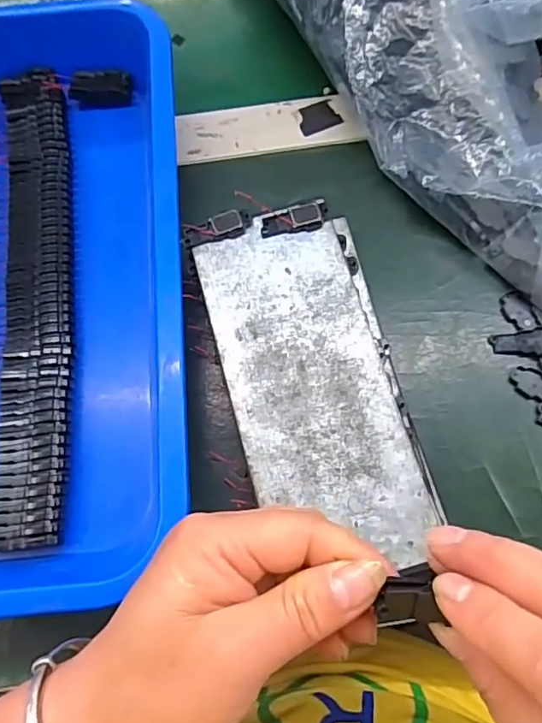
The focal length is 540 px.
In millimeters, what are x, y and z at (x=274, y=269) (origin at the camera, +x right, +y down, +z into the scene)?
(2, -50, 297)

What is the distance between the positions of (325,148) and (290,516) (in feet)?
0.886

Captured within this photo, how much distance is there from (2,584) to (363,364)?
0.203 m

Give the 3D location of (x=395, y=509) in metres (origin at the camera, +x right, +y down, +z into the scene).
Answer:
(0.059, 0.070, 0.255)

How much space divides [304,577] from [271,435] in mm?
95

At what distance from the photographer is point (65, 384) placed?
0.994ft

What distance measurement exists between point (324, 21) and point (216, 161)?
0.358ft

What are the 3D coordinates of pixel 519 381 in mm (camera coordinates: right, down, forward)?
(143, 11, 311)

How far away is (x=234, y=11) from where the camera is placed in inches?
16.51

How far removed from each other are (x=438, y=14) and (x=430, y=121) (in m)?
0.061

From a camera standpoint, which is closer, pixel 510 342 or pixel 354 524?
pixel 354 524

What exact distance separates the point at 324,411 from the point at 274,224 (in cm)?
10.9

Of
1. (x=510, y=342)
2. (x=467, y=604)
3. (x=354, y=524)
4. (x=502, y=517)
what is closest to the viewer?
(x=467, y=604)

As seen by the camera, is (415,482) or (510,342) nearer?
(415,482)

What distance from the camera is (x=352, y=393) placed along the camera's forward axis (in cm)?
27.4

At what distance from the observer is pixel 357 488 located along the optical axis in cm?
25.9

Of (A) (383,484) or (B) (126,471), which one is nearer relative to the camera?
(A) (383,484)

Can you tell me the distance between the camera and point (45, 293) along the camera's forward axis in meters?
0.319

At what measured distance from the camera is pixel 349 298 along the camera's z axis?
290 mm

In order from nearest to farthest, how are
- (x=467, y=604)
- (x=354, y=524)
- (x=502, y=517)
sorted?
(x=467, y=604) < (x=354, y=524) < (x=502, y=517)

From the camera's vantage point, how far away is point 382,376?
27.5cm

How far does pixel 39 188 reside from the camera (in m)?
0.340

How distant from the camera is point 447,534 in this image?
18.4 centimetres
